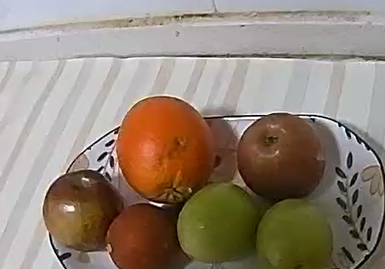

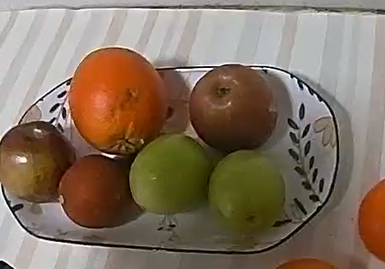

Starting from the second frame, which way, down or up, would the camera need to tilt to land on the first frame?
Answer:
up
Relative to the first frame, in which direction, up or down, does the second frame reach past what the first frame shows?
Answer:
down
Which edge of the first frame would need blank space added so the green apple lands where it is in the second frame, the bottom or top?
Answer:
bottom
